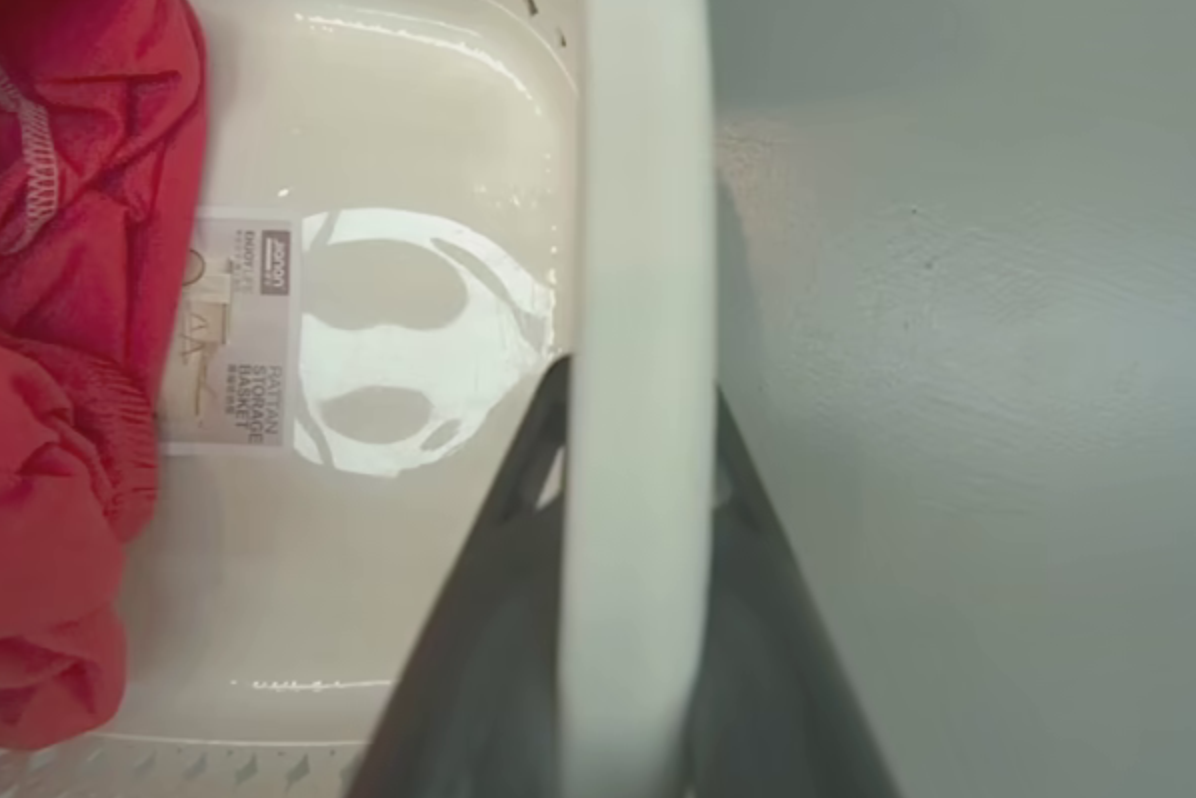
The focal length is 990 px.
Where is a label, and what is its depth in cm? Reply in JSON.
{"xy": [223, 407], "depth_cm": 20.5}
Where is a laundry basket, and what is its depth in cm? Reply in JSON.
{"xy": [463, 37], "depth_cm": 20.6}
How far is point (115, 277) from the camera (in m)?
0.19
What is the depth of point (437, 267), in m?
0.21
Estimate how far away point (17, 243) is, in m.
0.19
